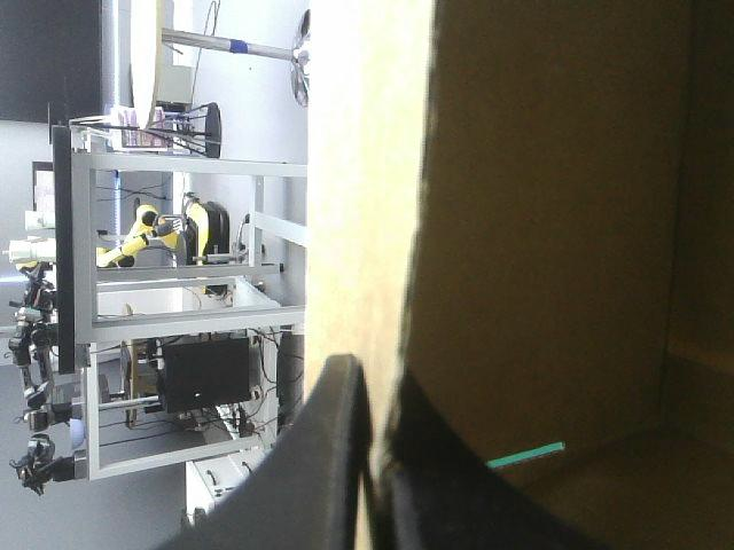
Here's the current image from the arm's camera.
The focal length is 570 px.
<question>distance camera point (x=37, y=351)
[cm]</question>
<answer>336.5</answer>
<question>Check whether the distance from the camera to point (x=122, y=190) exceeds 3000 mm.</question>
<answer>yes</answer>
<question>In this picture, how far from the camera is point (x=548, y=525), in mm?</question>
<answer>62</answer>
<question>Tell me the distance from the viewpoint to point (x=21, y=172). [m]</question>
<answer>4.895</answer>
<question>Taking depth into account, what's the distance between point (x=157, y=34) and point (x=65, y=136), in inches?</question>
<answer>24.5</answer>
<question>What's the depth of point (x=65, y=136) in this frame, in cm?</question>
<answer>212.0</answer>
